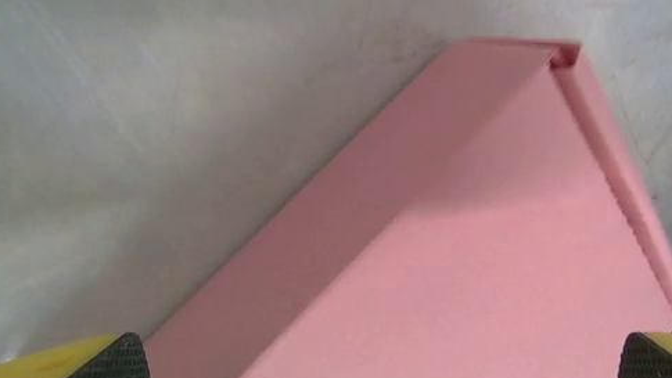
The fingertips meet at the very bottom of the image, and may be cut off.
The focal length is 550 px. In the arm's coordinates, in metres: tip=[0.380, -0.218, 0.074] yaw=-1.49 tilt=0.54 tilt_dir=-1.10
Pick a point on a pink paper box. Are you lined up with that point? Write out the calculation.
Pink paper box: at (423, 321)
Where the gripper would land: (340, 317)
Error right in the image ~ 0.020 m
Error up in the image ~ -0.006 m
Image right, in the arm's axes = (cos(yaw), sin(yaw)) = (cos(-1.49), sin(-1.49)) = (0.081, -0.997)
Image up, in the arm's axes = (-sin(yaw), cos(yaw)) = (0.997, 0.081)
Move = error right * image right + error up * image up = 0.020 * (0.081, -0.997) + (-0.006) * (0.997, 0.081) = (-0.004, -0.020) m
Goal = tip + move = (0.380, -0.218) + (-0.004, -0.020) = (0.376, -0.238) m
Distance to move = sqrt((-0.004)**2 + (-0.020)**2) = 0.02040 m
Lined up (within 0.02 m)? 0.02040 >= 0.02, so no
